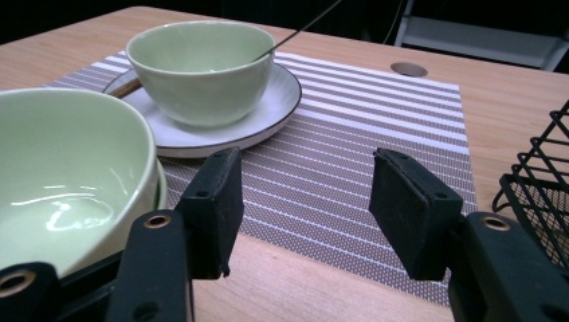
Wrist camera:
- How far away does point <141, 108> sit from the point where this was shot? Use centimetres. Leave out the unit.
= 28.6
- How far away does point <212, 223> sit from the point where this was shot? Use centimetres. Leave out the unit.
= 7.1
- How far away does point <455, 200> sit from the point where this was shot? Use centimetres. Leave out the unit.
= 6.9
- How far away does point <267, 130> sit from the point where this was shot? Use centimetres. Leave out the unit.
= 22.1
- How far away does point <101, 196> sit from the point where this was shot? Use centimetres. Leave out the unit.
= 16.1
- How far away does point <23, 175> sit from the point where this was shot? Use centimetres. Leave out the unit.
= 15.2
